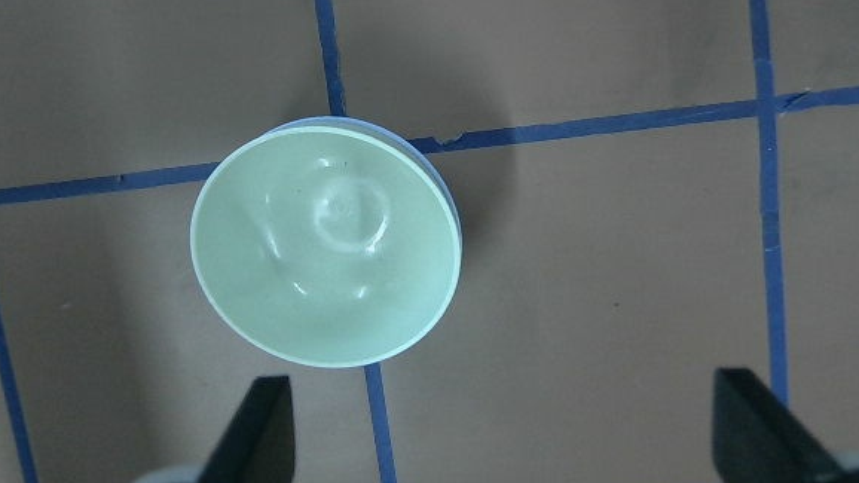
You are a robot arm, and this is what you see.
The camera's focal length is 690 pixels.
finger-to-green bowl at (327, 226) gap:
10.2 inches.
